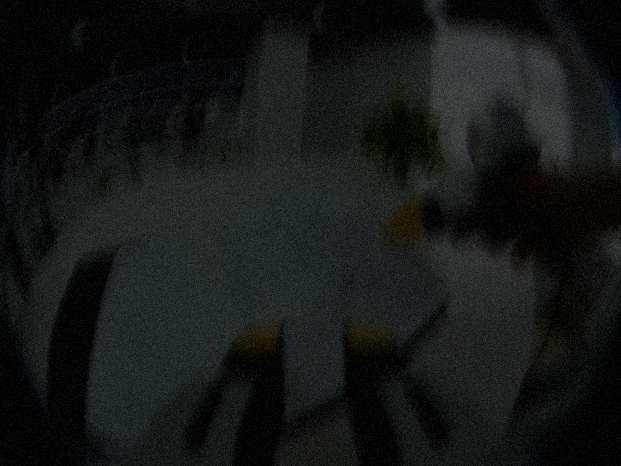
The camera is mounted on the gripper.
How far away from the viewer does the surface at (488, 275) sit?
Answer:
Approximately 0.24 m
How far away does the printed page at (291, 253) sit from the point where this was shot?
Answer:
Approximately 0.25 m
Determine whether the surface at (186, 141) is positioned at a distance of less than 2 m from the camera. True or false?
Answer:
False
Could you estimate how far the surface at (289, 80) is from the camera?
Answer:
Approximately 2.26 m
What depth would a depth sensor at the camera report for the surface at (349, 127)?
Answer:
Approximately 2.77 m
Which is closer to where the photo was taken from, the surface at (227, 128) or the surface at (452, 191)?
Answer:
The surface at (452, 191)
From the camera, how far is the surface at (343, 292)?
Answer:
Approximately 0.19 m
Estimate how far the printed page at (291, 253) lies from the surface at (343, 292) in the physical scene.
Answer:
Approximately 0.09 m
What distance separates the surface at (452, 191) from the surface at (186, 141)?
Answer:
Approximately 4.56 m
